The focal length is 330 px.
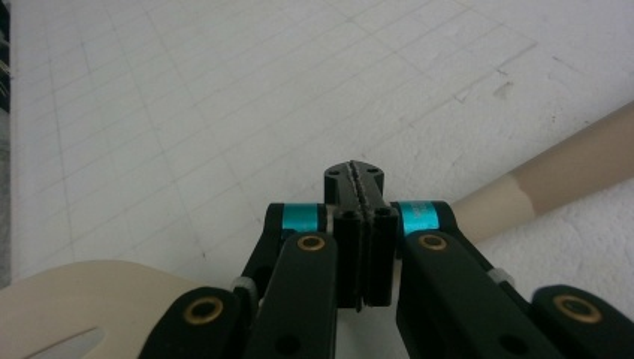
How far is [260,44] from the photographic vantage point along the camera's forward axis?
18.1 cm

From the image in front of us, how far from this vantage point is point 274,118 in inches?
5.85

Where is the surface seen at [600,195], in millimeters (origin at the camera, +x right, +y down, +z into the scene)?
(89, 5, 101)

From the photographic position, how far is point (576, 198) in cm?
9.9

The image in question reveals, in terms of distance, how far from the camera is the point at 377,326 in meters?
0.096

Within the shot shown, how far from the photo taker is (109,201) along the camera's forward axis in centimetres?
14.2

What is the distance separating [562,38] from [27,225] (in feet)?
0.824

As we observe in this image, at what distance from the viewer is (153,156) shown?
0.151 meters

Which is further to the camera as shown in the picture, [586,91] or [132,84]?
[132,84]

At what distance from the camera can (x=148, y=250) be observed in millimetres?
125

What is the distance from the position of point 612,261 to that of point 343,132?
0.096 meters

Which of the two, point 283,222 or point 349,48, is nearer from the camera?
point 283,222

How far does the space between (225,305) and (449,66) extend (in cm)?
13.8

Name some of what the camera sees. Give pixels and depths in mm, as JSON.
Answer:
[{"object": "spatula handle", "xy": [567, 172], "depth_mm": 88}]

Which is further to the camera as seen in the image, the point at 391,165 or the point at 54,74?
the point at 54,74

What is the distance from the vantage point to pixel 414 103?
0.452 ft

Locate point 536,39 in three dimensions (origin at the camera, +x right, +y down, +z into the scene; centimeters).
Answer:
(9.8, -6.2, 14.4)

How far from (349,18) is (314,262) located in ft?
0.515
